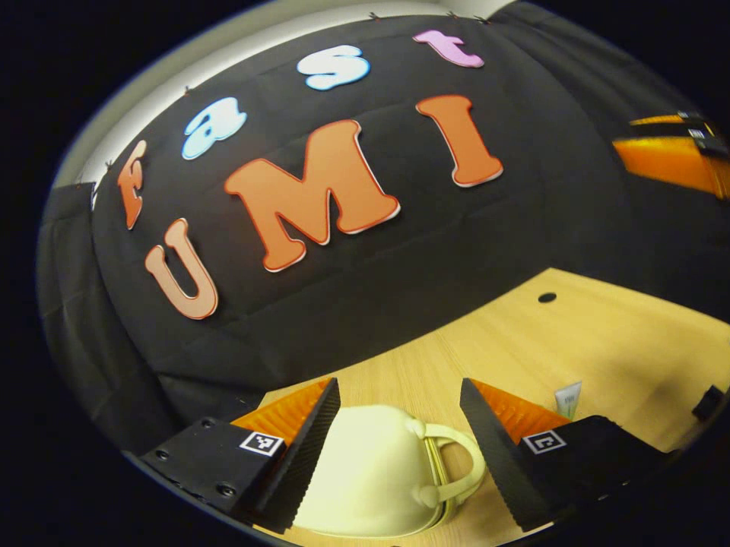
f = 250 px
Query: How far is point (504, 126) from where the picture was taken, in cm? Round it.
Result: Looks like 45 cm.
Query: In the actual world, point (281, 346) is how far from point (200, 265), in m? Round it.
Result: Roughly 0.34 m.
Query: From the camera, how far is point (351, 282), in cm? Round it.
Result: 59 cm from the camera.
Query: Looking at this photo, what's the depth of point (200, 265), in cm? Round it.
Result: About 54 cm from the camera.
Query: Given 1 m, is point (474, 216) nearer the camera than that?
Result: Yes
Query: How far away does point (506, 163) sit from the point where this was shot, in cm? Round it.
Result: That's 48 cm.
